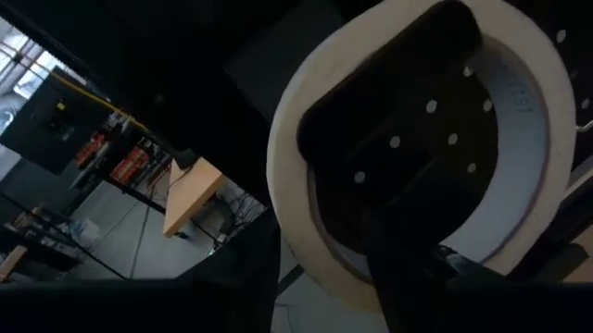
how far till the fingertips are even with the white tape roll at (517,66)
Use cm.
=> 0.6 cm
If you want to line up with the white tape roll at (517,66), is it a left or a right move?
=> right
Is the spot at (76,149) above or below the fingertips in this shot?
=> above
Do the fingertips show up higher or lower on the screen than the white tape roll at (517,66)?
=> lower
